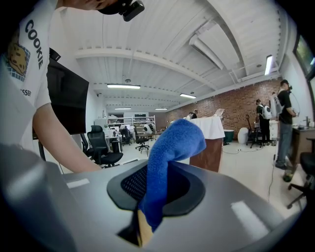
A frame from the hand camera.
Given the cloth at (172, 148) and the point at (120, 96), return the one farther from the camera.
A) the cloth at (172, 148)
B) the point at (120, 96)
B) the point at (120, 96)
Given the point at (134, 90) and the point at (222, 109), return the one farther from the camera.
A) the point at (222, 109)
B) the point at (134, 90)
B) the point at (134, 90)
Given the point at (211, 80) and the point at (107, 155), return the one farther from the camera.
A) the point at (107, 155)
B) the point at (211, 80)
B) the point at (211, 80)
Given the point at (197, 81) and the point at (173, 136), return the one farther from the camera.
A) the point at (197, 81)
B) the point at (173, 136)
A) the point at (197, 81)
